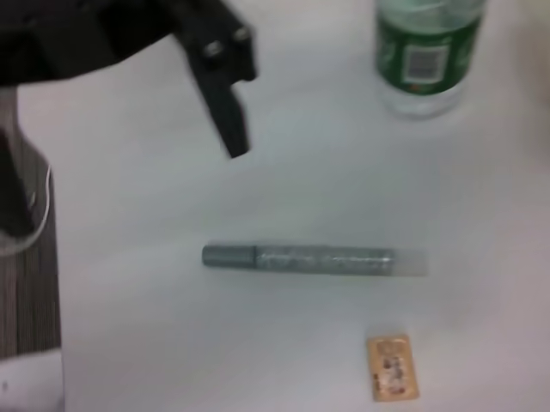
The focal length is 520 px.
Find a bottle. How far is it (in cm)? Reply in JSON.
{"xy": [424, 36], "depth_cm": 27.2}
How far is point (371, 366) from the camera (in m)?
0.275
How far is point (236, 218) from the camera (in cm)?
32.7
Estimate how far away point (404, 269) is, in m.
0.300
